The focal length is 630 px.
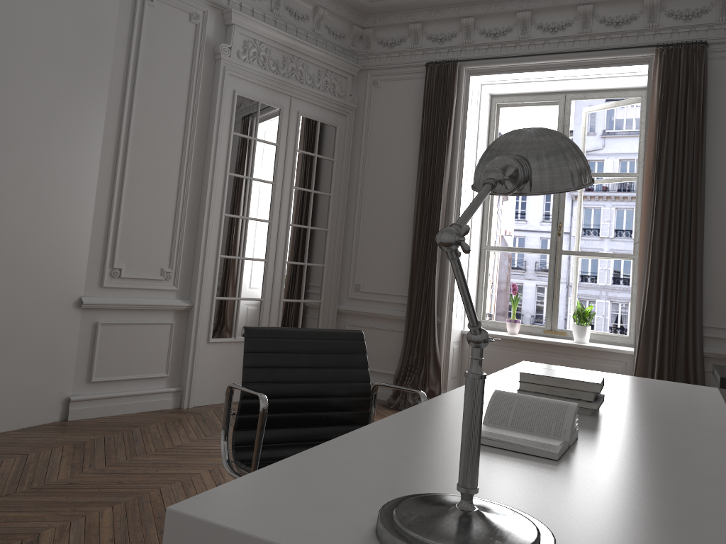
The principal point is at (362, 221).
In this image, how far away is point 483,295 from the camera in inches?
246

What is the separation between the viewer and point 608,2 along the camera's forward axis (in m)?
5.17

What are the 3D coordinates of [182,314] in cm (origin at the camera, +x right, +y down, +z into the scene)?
(-138, 71, 480)

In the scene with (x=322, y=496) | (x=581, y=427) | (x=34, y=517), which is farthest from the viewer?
(x=34, y=517)

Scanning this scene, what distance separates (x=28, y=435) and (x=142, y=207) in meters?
1.65

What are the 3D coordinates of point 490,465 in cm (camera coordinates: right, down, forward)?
(28, 53, 136)

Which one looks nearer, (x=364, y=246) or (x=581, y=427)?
(x=581, y=427)

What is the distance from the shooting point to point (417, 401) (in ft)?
17.5

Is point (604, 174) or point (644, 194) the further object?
point (604, 174)

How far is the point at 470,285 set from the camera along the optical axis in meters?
5.94

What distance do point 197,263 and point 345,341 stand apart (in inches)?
110

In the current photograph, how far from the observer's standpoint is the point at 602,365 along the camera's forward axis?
5271 mm

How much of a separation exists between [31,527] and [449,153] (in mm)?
4151

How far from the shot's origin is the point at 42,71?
390 cm

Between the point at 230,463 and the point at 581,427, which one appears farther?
the point at 230,463

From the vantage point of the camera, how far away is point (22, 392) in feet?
12.7

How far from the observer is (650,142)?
488cm

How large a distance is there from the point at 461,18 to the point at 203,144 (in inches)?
103

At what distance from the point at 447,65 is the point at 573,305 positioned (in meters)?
2.65

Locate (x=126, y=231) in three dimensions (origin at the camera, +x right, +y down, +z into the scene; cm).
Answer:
(-168, 7, 446)

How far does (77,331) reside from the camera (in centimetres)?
421

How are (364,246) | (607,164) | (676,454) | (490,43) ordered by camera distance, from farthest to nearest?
(607,164) → (364,246) → (490,43) → (676,454)

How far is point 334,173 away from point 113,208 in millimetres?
2163
